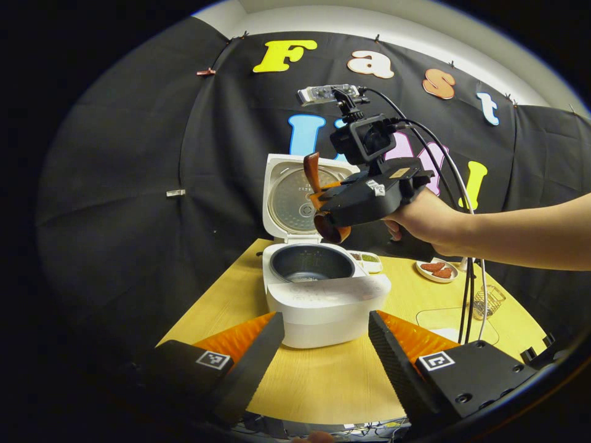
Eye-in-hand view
Q: Depth-wise, the surface at (475, 138) or the surface at (202, 320): which comes first?
A: the surface at (202, 320)
Q: How much distance separates the camera from the surface at (173, 271)? No need to be exact.
A: about 849 millimeters
Q: What's the depth of the surface at (185, 107) in this frame? No need to be exact.
A: about 678 millimeters
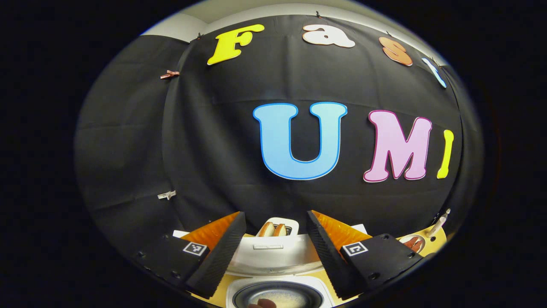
Q: How much distance separates the camera from the surface at (296, 161)? No need to be exact.
A: about 455 millimeters
Q: What's the depth of the surface at (198, 114) in this frame? No need to be exact.
A: about 495 millimeters
